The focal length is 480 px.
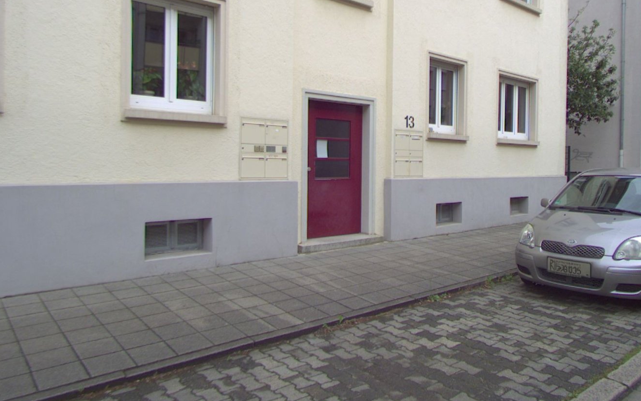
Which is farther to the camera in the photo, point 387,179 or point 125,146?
point 387,179

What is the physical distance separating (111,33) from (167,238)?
2.37m

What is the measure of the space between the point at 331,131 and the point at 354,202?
1791 mm

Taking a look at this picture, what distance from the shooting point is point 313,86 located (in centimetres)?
726

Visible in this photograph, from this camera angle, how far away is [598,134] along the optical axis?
1750 centimetres

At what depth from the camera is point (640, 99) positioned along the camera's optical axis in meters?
16.3

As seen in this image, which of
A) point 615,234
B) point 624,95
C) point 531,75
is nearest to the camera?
point 615,234

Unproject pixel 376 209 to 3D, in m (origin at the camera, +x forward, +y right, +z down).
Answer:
(8.20, 0.95, 0.15)

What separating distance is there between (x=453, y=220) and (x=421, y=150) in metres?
1.75

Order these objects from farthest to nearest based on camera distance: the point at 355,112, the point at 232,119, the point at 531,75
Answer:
1. the point at 531,75
2. the point at 355,112
3. the point at 232,119

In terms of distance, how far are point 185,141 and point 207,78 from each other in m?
0.91

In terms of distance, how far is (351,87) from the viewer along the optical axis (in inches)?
305

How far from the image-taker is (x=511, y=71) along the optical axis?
10379mm

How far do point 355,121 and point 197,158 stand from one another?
3.02m

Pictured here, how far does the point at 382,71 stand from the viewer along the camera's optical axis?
8155 millimetres

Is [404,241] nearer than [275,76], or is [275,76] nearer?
[275,76]

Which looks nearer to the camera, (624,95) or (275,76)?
(275,76)

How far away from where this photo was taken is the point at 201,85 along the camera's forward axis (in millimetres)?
6241

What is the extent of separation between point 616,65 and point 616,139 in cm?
393

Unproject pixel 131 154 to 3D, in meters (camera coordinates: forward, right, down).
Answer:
(5.56, -2.15, -0.51)

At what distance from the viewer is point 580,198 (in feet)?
23.2

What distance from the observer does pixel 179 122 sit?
5875 millimetres

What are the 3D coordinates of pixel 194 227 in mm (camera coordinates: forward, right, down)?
(6247, -1594, 322)
